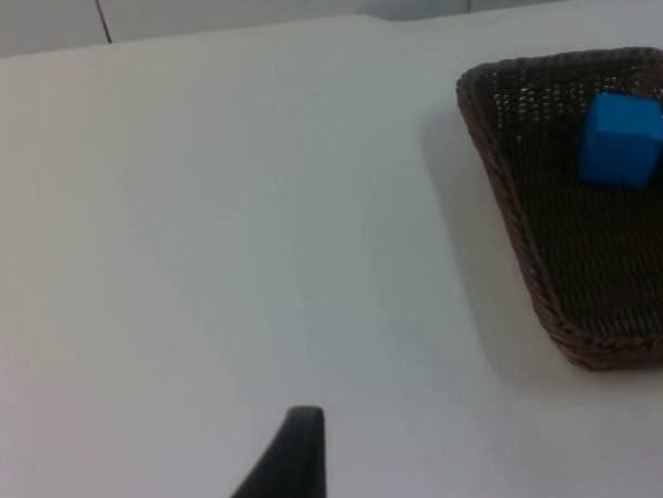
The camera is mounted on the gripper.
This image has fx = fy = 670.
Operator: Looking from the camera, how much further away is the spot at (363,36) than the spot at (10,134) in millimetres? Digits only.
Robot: 98
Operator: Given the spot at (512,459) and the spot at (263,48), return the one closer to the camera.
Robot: spot at (512,459)
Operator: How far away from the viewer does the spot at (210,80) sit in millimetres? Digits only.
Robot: 676
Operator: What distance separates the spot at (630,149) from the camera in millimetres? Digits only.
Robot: 510
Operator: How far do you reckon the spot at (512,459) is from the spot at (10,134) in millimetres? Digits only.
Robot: 513
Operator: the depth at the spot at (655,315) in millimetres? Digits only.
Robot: 460
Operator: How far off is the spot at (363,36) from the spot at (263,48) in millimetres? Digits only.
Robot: 107
